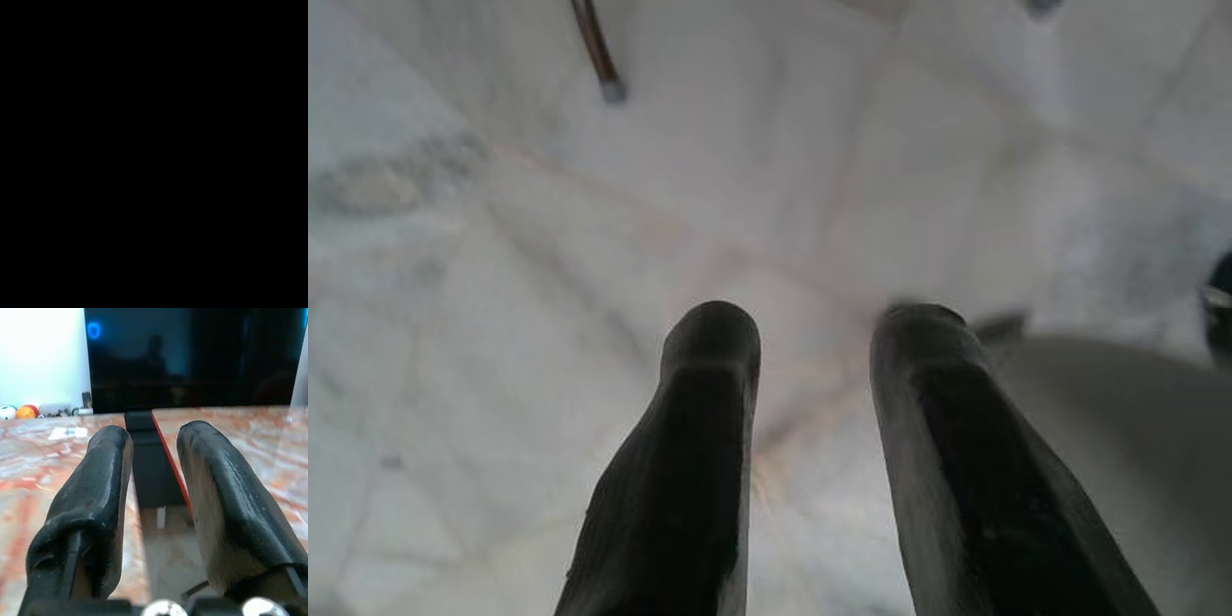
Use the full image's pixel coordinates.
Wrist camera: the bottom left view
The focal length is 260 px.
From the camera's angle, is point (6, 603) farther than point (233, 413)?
No

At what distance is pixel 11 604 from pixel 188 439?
244 millimetres

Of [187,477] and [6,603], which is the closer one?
[187,477]

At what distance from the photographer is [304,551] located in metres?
0.068

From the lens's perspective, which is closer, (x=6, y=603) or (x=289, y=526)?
(x=289, y=526)

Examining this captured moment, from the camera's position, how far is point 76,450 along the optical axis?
0.596 meters

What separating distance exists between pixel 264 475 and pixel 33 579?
452 millimetres

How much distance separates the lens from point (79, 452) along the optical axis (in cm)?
58.7

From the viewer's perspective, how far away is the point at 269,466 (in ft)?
1.618

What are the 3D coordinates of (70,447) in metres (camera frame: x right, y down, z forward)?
(-0.203, -0.034, 0.614)

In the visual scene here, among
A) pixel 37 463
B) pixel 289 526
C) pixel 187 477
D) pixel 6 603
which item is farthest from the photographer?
pixel 37 463

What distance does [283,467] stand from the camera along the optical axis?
1.601ft

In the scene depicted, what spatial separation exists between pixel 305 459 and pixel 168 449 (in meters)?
0.277

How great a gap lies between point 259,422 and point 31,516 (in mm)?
685

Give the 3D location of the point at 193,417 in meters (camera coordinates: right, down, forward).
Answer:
(0.127, -0.145, 0.844)

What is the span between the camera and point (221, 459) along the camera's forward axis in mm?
71

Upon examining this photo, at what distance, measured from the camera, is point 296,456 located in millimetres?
537

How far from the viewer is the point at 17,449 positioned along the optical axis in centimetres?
60.6

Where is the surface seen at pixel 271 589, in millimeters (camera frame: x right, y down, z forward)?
(30, 33, 67)

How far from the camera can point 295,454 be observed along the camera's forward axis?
1.810 feet

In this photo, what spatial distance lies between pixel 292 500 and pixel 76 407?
4.331ft

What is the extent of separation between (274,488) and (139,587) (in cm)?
27.5

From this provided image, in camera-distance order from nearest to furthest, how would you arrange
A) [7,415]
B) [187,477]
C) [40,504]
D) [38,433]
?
[187,477], [40,504], [38,433], [7,415]
